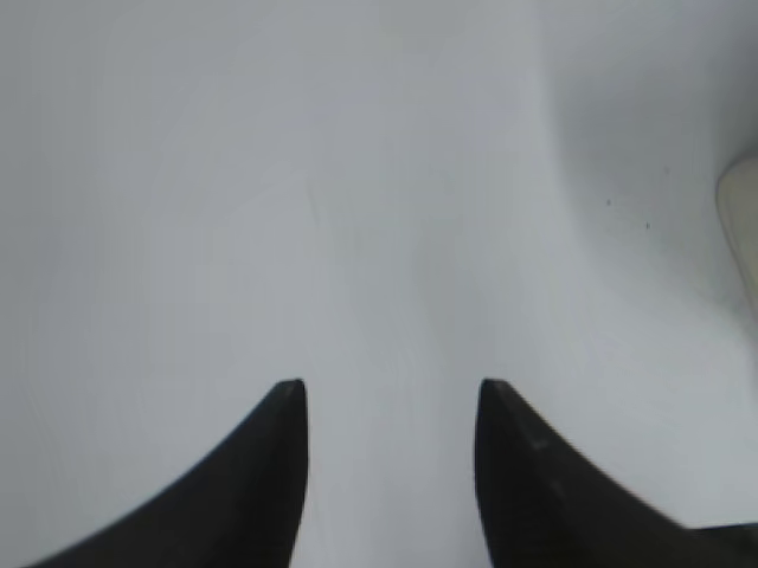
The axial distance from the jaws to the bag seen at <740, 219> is 22.0 cm.
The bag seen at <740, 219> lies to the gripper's right.
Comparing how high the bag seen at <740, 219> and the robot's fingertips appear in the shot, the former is higher.
